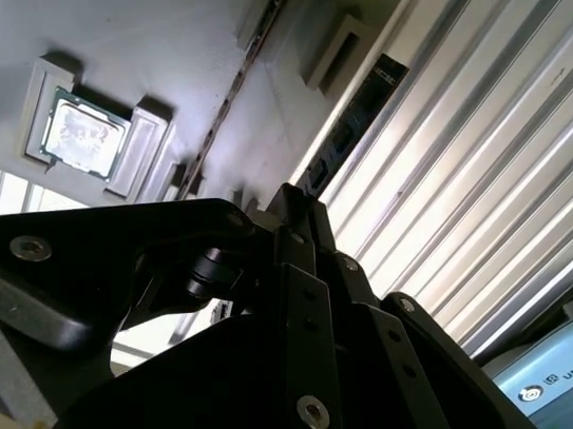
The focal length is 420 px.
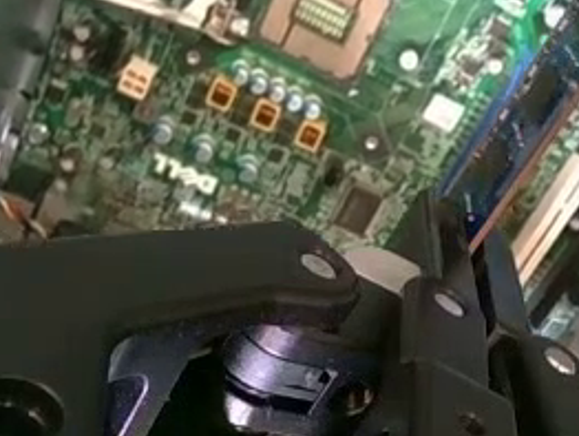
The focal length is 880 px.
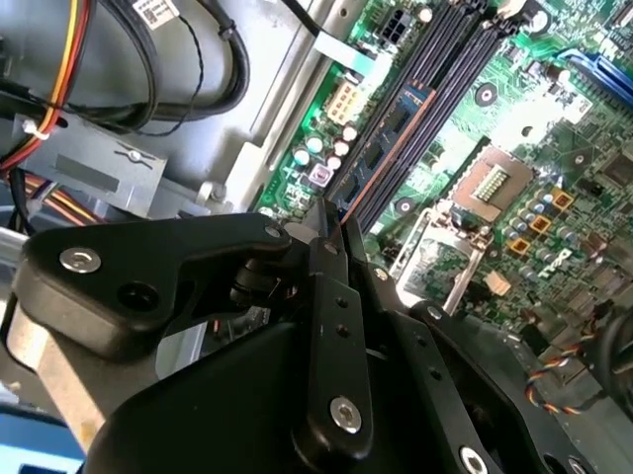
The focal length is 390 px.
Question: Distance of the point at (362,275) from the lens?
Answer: 122 millimeters

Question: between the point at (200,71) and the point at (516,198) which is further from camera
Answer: the point at (516,198)

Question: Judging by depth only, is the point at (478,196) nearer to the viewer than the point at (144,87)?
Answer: no

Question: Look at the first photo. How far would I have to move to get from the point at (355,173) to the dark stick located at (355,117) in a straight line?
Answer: 110 millimeters

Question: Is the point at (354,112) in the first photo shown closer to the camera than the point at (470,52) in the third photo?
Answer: yes

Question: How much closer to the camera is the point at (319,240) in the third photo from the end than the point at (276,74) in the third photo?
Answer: 83 millimeters

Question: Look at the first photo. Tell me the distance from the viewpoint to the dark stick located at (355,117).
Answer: 138 millimeters

